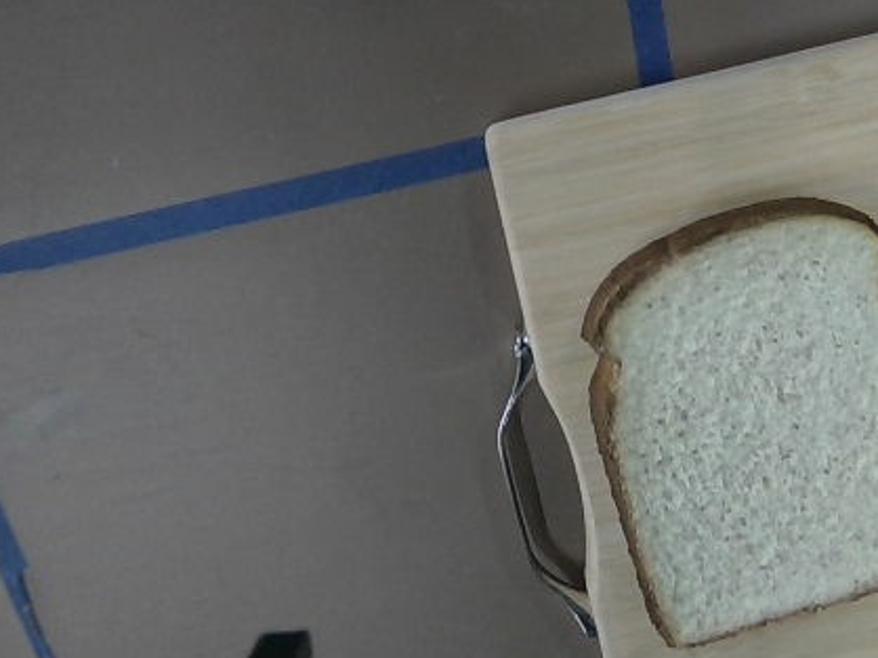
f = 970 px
To approach the bread at (x=767, y=410), should a gripper at the image's centre head right or left in the picture?
Answer: right
The bread at (x=767, y=410) sits toward which compass direction, east or west, if this photo was taken with the camera level and looking south?
Answer: west
